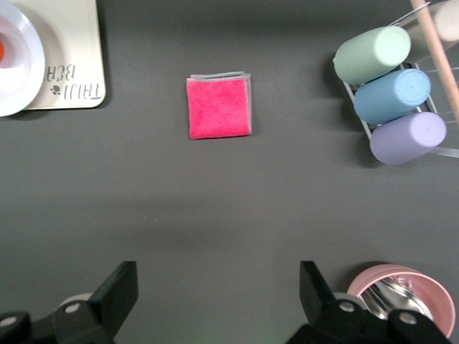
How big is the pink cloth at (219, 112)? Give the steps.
Real span ≈ 12.0 cm
Opposite edges: (217, 74), (221, 137)
Apparent span = √((221 − 217)² + (137 − 74)²) = 63 px
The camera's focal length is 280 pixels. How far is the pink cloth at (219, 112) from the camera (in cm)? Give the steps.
Distance = focal length × real span ÷ apparent span = 280 × 12.0 ÷ 63 = 53.3 cm
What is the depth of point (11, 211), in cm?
61.5
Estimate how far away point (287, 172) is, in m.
0.567
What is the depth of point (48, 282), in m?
0.641
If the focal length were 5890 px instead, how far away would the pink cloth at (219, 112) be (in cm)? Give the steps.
Distance = focal length × real span ÷ apparent span = 5890 × 12.0 ÷ 63 = 1121.9 cm
